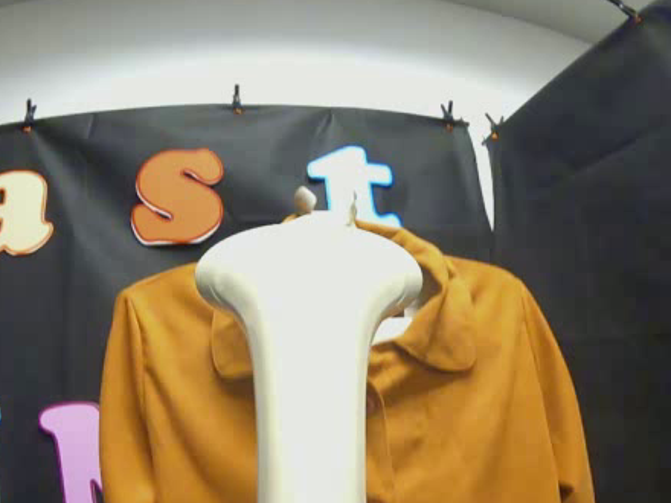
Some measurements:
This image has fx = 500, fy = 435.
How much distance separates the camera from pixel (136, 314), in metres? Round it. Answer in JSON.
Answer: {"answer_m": 0.41}
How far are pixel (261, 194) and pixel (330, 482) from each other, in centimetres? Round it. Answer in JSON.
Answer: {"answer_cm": 101}
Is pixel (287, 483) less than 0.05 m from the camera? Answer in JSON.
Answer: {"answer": false}
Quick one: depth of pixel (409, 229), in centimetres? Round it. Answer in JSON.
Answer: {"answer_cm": 117}
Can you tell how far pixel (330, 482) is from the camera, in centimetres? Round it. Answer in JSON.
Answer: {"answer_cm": 11}
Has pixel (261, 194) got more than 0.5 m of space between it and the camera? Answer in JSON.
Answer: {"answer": true}
